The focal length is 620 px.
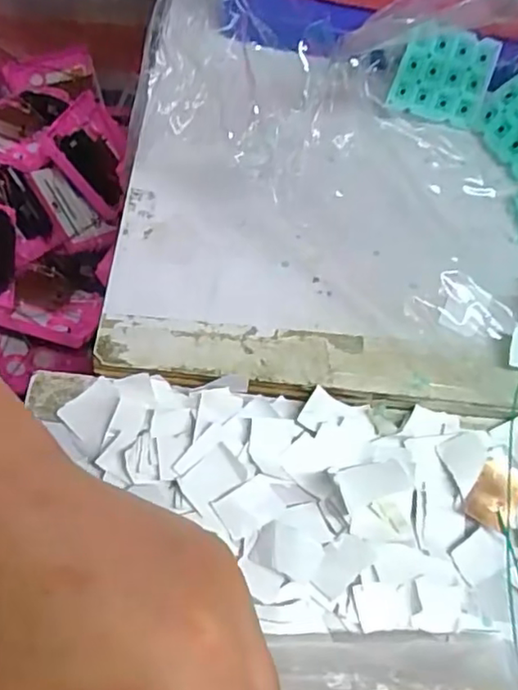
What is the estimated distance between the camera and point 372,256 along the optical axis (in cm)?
34.9

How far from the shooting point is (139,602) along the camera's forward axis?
15.5 cm

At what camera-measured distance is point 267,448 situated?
29.1 cm

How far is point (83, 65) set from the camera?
3.202 feet

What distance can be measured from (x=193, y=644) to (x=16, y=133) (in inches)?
32.49

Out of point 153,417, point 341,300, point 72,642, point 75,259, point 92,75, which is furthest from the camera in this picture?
point 92,75

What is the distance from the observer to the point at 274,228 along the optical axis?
34.4 cm

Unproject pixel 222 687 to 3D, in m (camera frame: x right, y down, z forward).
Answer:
(-0.009, 0.086, 0.157)

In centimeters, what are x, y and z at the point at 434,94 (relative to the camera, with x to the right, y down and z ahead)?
(10.7, -15.3, 38.9)

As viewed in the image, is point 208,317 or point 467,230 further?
point 467,230

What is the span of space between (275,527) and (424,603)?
0.069 meters

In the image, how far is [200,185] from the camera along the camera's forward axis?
356 mm

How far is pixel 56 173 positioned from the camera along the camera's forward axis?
814mm

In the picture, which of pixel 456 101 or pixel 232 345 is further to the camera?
pixel 456 101

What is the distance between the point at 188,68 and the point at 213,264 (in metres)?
0.101

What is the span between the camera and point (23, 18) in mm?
987

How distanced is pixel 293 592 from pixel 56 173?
70.1 cm

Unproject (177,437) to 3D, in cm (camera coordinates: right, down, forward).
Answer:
(-3.9, 4.4, 29.4)

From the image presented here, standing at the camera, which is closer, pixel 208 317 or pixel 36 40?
pixel 208 317

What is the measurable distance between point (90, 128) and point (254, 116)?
2.018ft

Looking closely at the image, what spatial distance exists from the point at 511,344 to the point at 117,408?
194 mm

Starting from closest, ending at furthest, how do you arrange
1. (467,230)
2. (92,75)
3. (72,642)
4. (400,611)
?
(72,642) → (400,611) → (467,230) → (92,75)

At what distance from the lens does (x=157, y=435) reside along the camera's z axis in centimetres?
29.4
